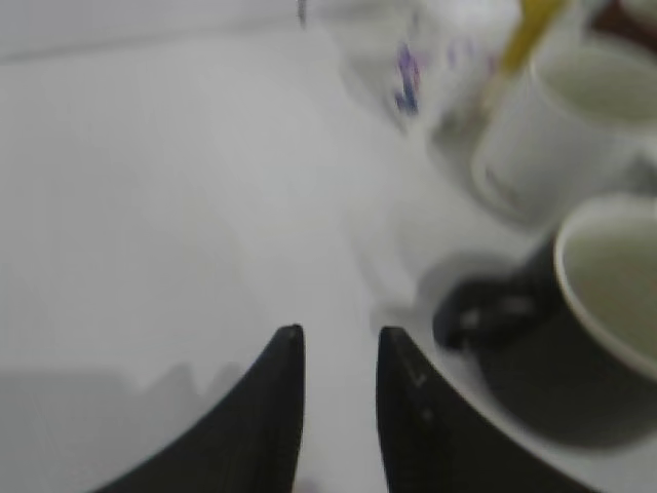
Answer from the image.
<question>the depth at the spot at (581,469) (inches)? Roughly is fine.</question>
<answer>Approx. 9in</answer>
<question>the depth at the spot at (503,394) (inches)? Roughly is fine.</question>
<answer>Approx. 9in</answer>
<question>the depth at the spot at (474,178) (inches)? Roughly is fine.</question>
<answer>Approx. 12in</answer>
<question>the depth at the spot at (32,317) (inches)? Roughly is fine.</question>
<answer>Approx. 10in</answer>
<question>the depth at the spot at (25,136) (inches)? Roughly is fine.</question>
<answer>Approx. 13in</answer>
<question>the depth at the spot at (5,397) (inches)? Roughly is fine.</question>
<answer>Approx. 9in</answer>
